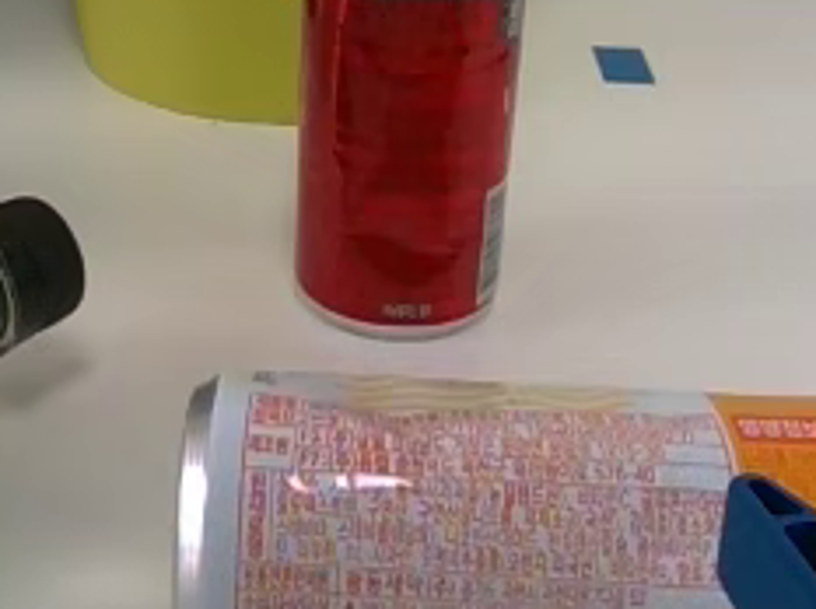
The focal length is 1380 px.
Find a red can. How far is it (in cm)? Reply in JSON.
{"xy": [415, 26], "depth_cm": 30.6}
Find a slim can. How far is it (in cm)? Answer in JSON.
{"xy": [295, 530], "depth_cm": 21.3}
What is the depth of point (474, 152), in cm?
32.3
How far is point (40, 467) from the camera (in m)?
0.295
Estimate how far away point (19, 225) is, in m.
0.300
